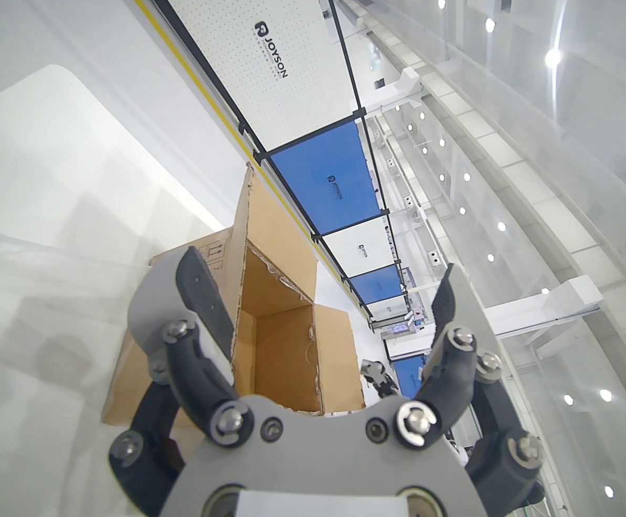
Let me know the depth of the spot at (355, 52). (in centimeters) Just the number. 627.0
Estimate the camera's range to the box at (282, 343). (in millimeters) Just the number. 574
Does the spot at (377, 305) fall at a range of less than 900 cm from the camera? yes
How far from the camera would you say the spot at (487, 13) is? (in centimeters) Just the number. 379.8
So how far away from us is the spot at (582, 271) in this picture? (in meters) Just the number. 3.411
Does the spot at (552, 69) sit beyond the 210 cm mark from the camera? yes
